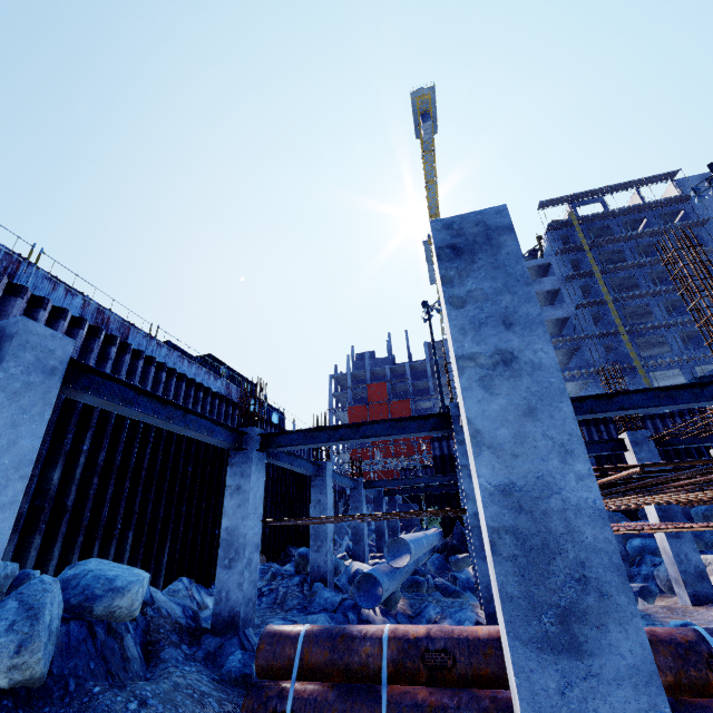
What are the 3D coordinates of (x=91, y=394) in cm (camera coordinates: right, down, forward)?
(-345, 50, 465)

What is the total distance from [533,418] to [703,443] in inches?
476

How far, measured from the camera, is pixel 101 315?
1291cm

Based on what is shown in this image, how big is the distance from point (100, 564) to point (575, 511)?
7175mm

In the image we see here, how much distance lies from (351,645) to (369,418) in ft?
200

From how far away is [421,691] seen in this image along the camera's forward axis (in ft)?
15.1

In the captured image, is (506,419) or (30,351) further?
(30,351)

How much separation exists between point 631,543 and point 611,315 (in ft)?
105

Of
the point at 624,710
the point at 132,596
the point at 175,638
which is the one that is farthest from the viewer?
the point at 175,638

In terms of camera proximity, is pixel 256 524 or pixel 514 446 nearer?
pixel 514 446

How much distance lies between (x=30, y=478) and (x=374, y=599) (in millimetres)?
8178

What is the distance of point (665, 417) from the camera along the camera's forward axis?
69.5 feet

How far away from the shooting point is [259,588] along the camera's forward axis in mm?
11758

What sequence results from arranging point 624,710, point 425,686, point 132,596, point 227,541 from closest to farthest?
point 624,710 → point 425,686 → point 132,596 → point 227,541

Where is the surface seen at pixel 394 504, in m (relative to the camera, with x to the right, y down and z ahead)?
(2.74, 10.53, 25.44)

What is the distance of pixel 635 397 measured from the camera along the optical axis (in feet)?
22.1

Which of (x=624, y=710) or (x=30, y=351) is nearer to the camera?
(x=624, y=710)

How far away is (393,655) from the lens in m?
4.89

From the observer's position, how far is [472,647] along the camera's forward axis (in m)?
4.73

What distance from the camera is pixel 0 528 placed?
3418 millimetres

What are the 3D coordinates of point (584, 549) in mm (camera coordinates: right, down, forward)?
(1155, 980, 1807)

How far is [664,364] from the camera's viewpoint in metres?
36.4

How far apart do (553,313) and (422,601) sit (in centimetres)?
3970
